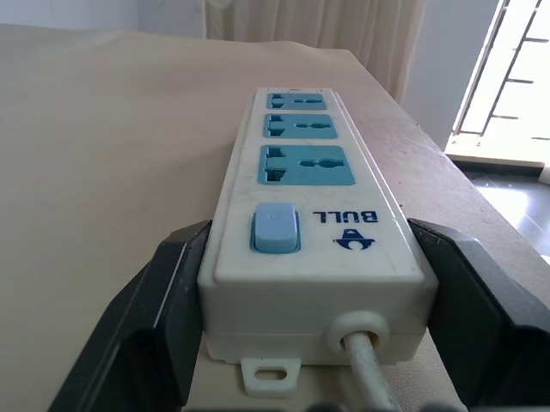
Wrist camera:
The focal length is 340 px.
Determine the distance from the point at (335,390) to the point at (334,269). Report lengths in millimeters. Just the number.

40

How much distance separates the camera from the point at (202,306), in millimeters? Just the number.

83

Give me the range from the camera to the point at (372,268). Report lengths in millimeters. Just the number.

80

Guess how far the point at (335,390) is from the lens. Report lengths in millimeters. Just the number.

95

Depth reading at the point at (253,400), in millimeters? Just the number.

93

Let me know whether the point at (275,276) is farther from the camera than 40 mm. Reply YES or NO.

YES

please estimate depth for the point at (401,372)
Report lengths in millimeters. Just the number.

99

